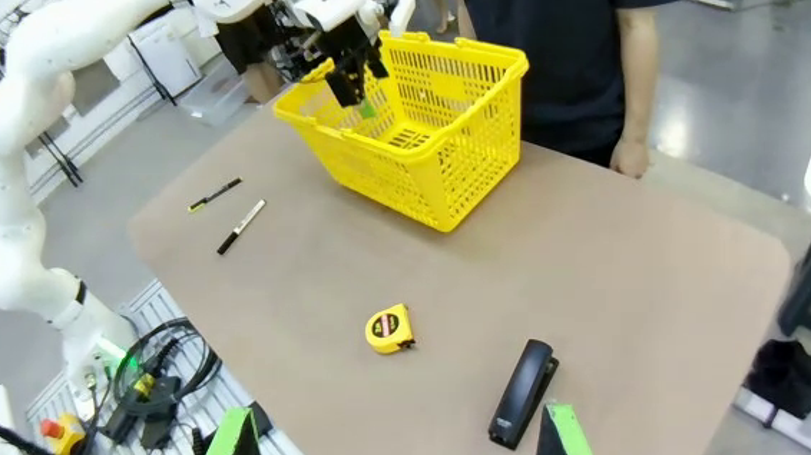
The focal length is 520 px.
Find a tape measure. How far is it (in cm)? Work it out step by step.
Pixel: (391, 329)
Edges: (366, 338), (410, 323)
Apparent size = √((410 - 366)² + (338 - 323)²) = 46 px
Real size ≈ 6.2 cm
Depth = focal length × real size / apparent size = 520 × 6.2 / 46 = 70.1 cm
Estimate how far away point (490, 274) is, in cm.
69.5
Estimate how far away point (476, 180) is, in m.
0.733
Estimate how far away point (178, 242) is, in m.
0.998
